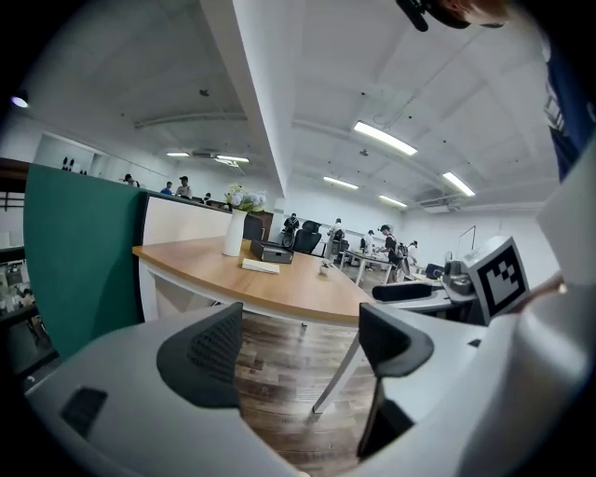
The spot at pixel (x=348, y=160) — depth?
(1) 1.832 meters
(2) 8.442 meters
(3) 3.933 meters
3
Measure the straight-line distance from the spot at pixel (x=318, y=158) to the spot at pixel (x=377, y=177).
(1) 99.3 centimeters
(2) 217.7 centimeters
2
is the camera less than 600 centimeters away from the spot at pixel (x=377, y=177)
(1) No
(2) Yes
2
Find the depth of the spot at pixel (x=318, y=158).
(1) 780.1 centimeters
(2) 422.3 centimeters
2
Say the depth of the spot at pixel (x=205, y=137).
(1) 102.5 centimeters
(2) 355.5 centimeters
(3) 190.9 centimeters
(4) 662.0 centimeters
2
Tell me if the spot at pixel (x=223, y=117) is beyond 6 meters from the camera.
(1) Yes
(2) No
2
